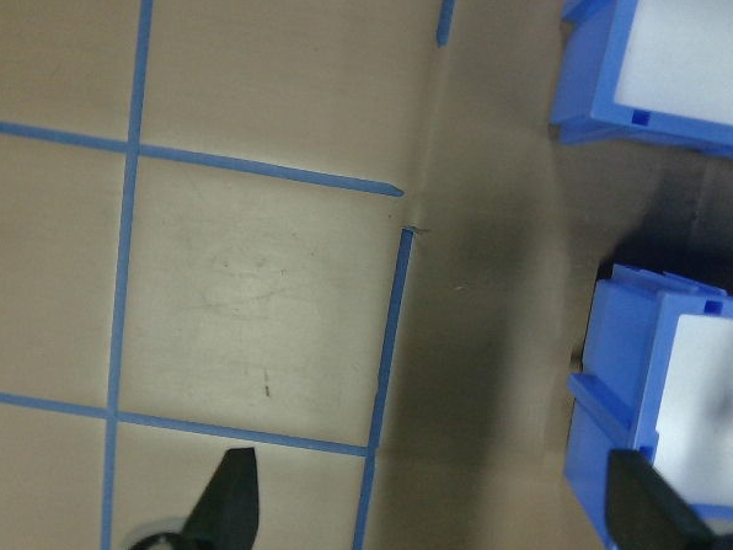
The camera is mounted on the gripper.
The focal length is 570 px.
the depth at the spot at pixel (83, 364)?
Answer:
0.511 m.
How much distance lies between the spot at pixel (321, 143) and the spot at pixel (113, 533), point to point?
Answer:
0.408 m.
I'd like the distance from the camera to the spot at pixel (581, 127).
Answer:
0.430 m.
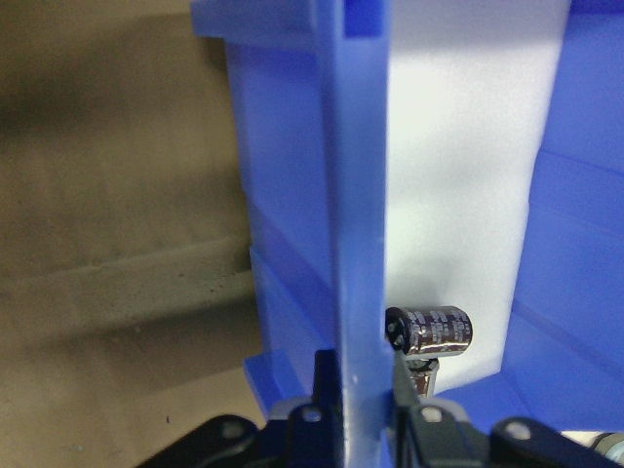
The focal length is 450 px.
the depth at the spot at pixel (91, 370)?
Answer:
0.268 m.
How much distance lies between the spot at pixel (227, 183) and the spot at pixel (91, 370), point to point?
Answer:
0.138 m.
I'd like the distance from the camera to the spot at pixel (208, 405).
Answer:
0.309 m.
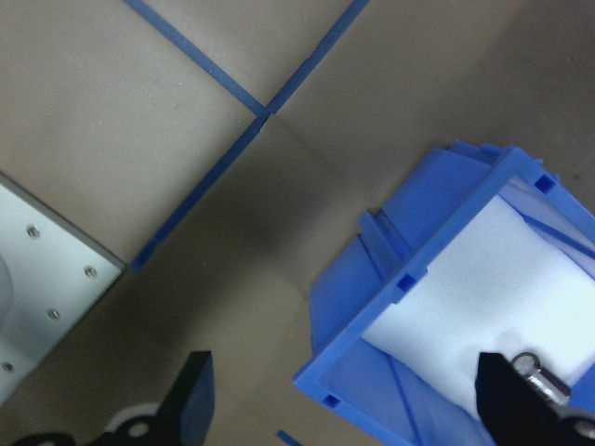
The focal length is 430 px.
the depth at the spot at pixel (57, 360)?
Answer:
0.415 m.
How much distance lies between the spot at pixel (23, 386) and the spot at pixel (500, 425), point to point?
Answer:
0.456 m.
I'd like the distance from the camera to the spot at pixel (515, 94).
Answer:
0.366 m.
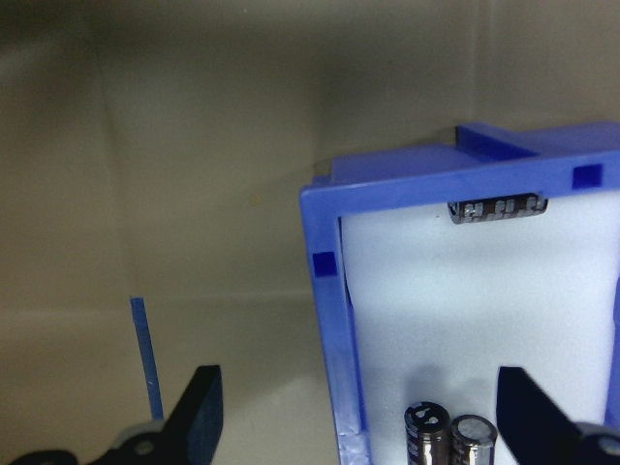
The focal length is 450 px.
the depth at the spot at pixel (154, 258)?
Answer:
0.307 m.
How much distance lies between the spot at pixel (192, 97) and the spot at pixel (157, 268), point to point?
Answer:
0.118 m.
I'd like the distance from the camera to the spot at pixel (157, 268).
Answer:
0.309 m.
